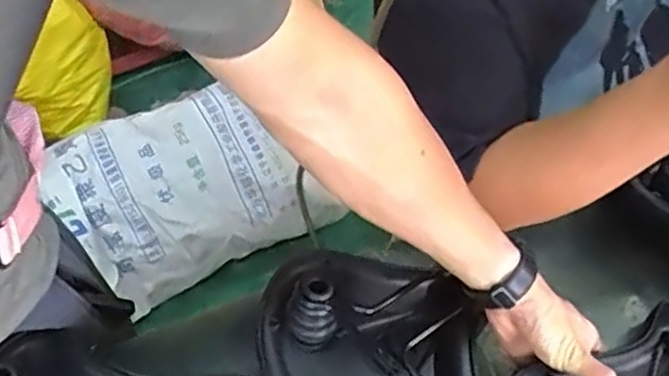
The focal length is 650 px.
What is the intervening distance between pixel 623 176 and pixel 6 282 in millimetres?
535

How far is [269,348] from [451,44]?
379 mm

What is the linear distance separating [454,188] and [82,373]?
0.351 m

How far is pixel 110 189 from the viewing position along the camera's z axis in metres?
1.383

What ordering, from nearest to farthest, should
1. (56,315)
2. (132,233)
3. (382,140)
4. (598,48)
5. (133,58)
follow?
(382,140) < (56,315) < (598,48) < (132,233) < (133,58)

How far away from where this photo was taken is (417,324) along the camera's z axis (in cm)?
62.4

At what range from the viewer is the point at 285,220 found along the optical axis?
4.878ft

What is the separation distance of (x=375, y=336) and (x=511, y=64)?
294 millimetres

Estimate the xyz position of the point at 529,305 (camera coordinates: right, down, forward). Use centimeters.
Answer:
(15.8, 9.5, 52.6)

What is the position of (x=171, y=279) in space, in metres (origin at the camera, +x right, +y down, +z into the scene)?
(-0.350, 0.197, 1.421)

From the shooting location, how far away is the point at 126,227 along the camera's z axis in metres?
1.370

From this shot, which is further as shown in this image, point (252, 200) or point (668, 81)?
point (252, 200)

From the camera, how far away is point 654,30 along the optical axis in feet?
2.339

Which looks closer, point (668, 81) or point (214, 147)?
point (668, 81)

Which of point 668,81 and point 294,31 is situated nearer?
point 294,31

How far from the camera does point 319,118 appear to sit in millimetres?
419

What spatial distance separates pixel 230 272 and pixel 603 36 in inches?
39.97

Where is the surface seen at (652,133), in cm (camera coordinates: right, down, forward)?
(27.5, -4.8, 55.8)

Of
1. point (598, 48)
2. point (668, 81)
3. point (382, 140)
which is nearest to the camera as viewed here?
point (382, 140)

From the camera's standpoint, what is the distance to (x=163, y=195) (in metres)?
1.412

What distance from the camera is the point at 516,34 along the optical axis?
23.62 inches

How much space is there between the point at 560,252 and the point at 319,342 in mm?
327

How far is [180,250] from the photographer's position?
4.668 ft
